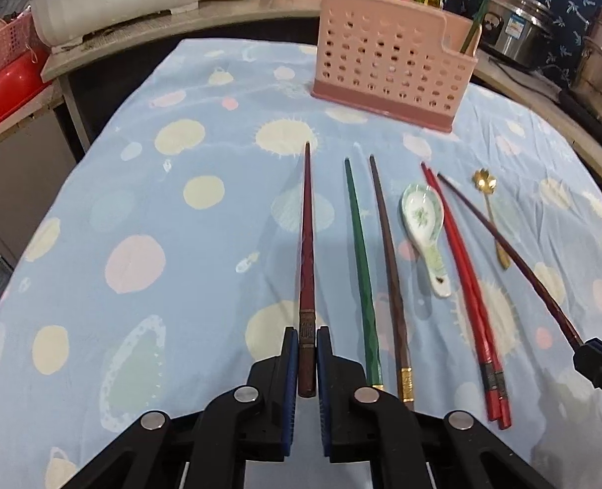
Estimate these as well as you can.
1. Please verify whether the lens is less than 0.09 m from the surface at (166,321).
no
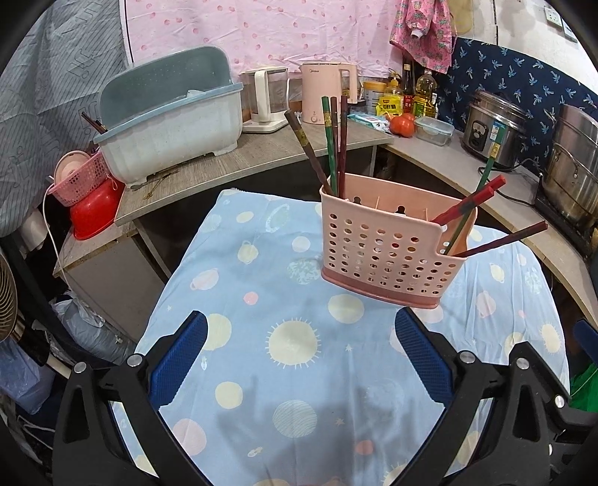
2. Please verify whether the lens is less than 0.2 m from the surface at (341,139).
no
